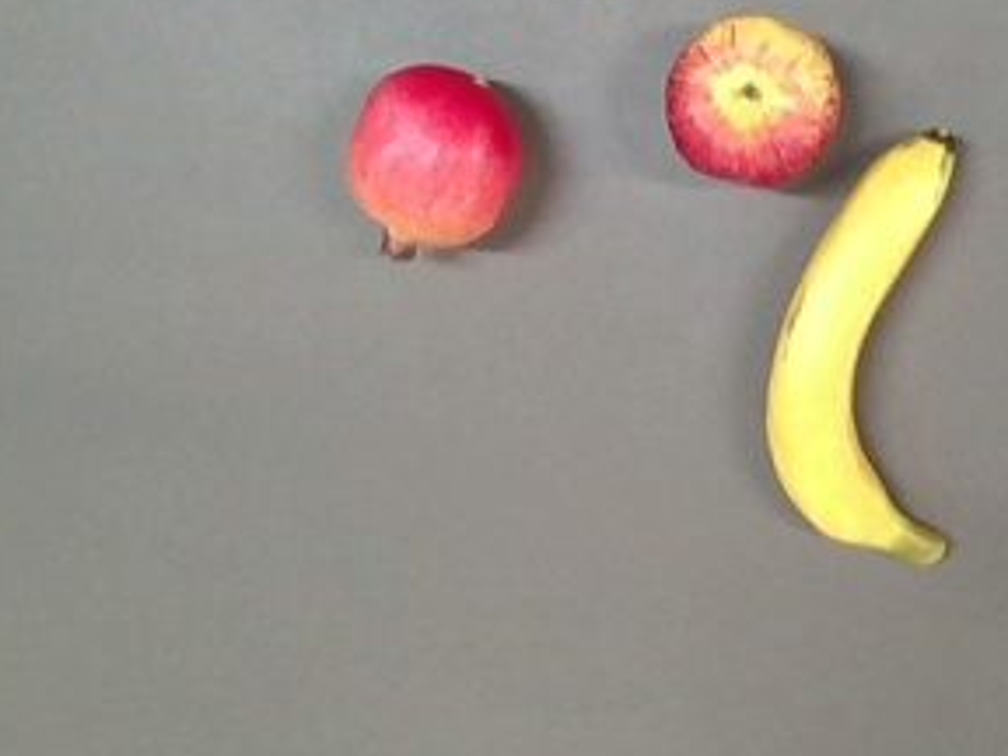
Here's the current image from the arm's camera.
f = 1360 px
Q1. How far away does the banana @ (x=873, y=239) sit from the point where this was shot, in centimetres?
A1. 58.1 centimetres

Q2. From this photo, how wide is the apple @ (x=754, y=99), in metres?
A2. 0.070 metres

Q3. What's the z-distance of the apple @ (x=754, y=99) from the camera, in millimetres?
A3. 555 millimetres

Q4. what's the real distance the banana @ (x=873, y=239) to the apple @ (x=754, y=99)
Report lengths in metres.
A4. 0.080 metres

